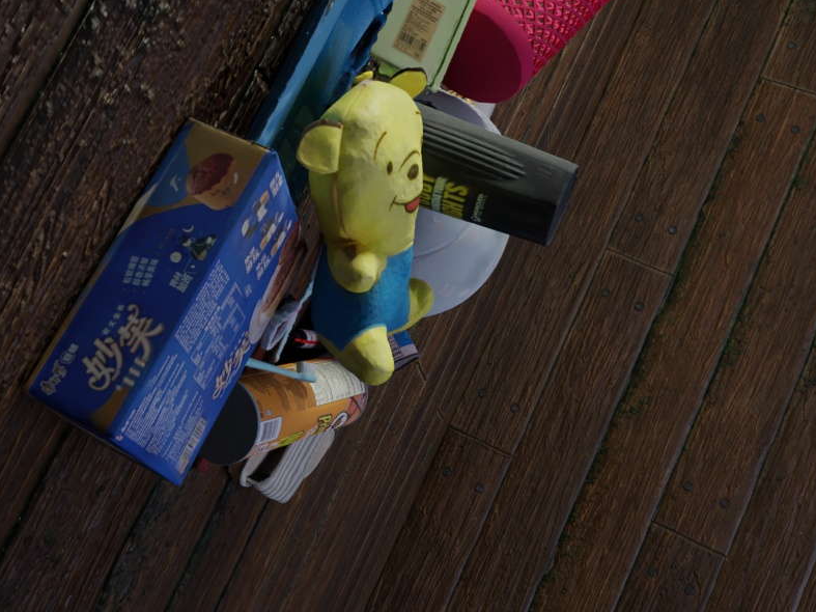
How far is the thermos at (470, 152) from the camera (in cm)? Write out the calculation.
Edges: (390, 82), (570, 194)
Physical size across the line of sight ≈ 18.0 cm
Apparent size = √((570 - 390)² + (194 - 82)²) = 212 px
Focal length ≈ 950 px
Distance from the camera = focal length · physical size / apparent size = 950 · 18.0 / 212 = 80.7 cm
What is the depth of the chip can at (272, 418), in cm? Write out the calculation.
Edges: (201, 447), (367, 391)
Physical size across the line of sight ≈ 16.4 cm
Apparent size = √((367 - 201)² + (447 - 391)²) = 175 px
Distance from the camera = focal length · physical size / apparent size = 950 · 16.4 / 175 = 89.0 cm
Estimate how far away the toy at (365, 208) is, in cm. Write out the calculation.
Edges: (365, 71), (375, 386)
Physical size across the line of sight ≈ 23.9 cm
Apparent size = √((375 - 365)² + (386 - 71)²) = 315 px
Distance from the camera = focal length · physical size / apparent size = 950 · 23.9 / 315 = 72.1 cm
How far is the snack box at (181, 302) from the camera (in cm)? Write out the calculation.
Edges: (273, 151), (100, 438)
Physical size across the line of sight ≈ 22.6 cm
Apparent size = √((273 - 100)² + (438 - 151)²) = 335 px
Distance from the camera = focal length · physical size / apparent size = 950 · 22.6 / 335 = 64.1 cm
